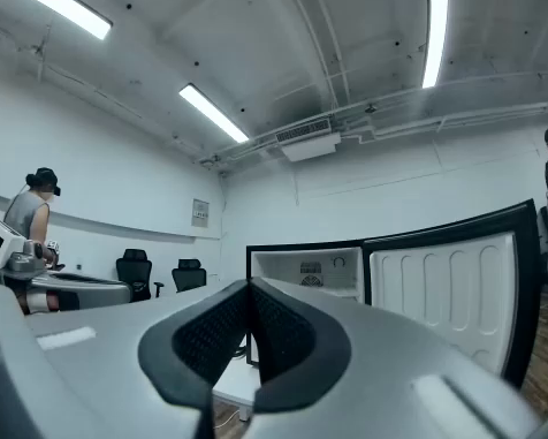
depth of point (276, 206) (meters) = 3.39
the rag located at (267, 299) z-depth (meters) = no rag in view
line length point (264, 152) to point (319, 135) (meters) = 1.31
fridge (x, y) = (305, 275)
